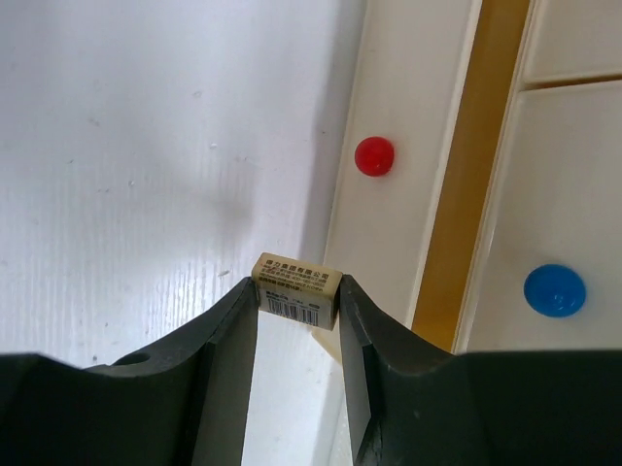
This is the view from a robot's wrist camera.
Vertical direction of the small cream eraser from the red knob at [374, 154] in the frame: down
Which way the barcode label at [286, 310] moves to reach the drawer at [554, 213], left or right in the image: right.
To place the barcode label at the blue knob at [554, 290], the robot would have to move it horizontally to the right in the image.
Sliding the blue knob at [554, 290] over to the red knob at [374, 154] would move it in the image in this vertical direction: up.
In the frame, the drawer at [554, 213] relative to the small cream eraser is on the right.
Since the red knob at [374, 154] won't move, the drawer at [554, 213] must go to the left in the image to meet it.
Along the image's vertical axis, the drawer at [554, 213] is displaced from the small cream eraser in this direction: up.
